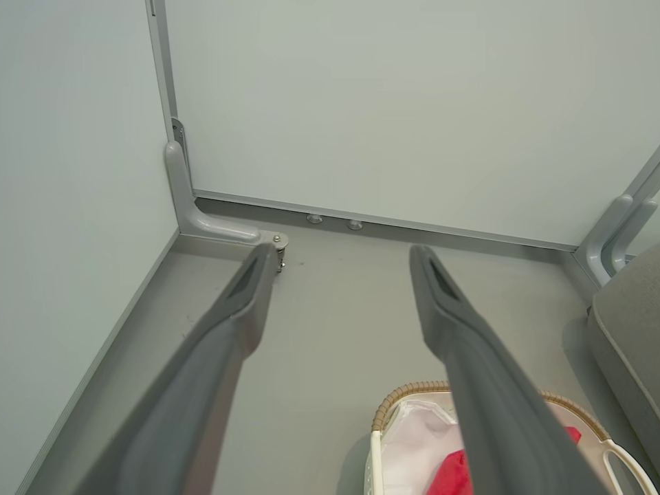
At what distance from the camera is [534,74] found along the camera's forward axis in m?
0.53

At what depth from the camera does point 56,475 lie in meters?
0.38

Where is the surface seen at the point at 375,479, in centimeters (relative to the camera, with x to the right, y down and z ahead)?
(3.9, 20.1, 29.2)

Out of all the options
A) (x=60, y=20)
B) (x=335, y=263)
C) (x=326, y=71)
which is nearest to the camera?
(x=60, y=20)

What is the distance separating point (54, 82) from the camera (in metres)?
0.28

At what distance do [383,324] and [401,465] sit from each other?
24.4cm

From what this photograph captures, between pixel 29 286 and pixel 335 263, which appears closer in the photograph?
pixel 29 286

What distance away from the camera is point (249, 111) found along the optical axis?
1.894 feet

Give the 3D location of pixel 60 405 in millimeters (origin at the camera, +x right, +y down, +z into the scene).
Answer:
(-284, 167, 348)

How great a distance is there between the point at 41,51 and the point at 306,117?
0.39 meters

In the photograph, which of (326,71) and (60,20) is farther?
(326,71)

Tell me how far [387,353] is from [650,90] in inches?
24.90

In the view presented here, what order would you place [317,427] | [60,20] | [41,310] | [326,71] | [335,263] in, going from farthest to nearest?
1. [335,263]
2. [326,71]
3. [317,427]
4. [41,310]
5. [60,20]

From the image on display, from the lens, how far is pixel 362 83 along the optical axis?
1.784 ft

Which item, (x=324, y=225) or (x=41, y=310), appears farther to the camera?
(x=324, y=225)

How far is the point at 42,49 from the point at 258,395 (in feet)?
1.49

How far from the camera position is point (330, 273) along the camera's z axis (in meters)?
0.68

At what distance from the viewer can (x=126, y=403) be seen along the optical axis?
1.464 ft

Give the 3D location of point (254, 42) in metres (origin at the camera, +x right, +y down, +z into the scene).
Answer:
(-0.116, -0.318, 0.505)

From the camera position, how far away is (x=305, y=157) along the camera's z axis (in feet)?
2.08

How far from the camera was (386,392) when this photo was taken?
20.22 inches

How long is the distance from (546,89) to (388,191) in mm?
319

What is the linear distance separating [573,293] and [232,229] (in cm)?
75.1
